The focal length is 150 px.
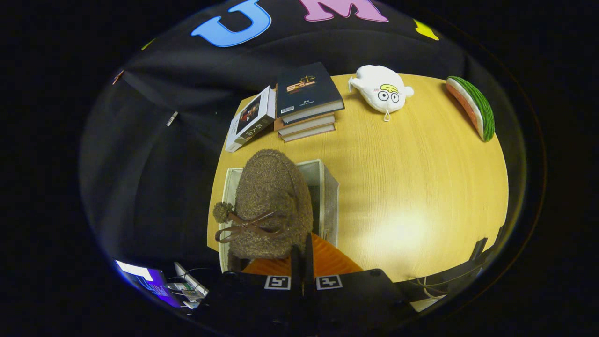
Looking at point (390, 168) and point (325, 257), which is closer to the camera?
point (325, 257)

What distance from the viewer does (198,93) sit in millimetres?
613

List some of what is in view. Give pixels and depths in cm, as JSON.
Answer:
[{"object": "bench", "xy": [412, 187], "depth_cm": 30.0}, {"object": "fuzzy brown shoe", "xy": [271, 201], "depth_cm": 12.4}]

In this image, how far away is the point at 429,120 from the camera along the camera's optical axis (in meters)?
0.32

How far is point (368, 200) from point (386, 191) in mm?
51

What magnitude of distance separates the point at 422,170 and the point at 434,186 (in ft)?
0.18

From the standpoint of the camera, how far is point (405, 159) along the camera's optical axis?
1.072 ft

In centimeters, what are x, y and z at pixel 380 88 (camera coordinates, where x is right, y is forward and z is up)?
(20.4, 31.4, 26.7)

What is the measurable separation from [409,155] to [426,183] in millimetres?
93

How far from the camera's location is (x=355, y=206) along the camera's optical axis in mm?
347

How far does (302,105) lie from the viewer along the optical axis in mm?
349

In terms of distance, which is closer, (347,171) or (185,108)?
(347,171)

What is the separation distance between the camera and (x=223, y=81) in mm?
582

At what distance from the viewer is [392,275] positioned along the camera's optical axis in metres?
0.24

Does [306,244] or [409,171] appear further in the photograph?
[409,171]

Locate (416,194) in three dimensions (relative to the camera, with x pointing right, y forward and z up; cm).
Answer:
(26.5, 29.0, -5.3)

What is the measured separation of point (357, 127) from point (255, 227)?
1.346 ft

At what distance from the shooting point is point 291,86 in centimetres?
39.6
